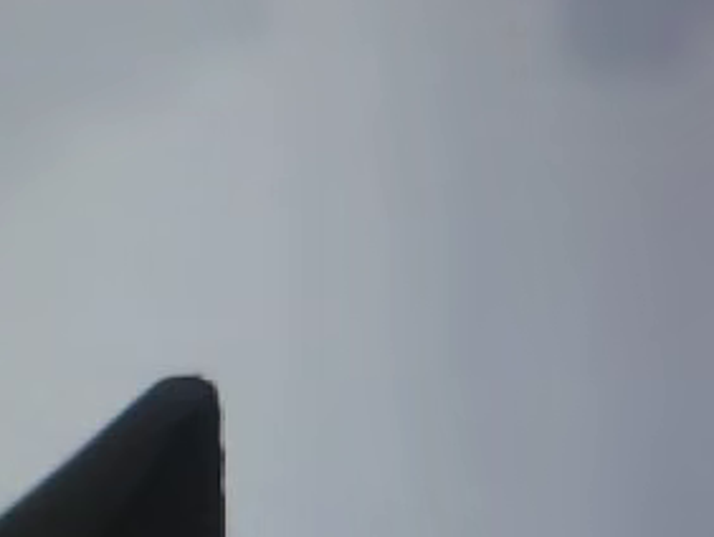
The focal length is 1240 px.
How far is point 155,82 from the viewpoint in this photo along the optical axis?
10.07 inches

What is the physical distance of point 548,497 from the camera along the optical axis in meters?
0.27

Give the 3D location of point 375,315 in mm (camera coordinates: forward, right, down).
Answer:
(263, 4, 10)

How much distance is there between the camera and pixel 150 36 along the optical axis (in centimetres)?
25.4

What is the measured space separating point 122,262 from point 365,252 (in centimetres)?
4.9

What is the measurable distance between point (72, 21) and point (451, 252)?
0.09 metres

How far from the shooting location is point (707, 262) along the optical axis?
25.9cm

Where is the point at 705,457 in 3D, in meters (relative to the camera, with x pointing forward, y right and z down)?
(0.267, 0.075, 0.041)

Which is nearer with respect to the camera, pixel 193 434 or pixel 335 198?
pixel 193 434

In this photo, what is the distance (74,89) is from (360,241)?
0.213ft

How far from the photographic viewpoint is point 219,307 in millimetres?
264

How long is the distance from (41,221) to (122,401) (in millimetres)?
40

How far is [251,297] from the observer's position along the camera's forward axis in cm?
26.3

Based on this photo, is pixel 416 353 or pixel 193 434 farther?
pixel 416 353

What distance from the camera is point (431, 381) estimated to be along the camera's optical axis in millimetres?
265

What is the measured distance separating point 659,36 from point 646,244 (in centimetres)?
4.4

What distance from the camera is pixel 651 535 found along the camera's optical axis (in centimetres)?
27.0

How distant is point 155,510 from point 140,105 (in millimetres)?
165

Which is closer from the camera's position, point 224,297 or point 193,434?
point 193,434

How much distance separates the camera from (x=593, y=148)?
0.26 metres

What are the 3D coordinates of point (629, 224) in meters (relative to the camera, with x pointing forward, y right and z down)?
(0.258, 0.057, -0.009)
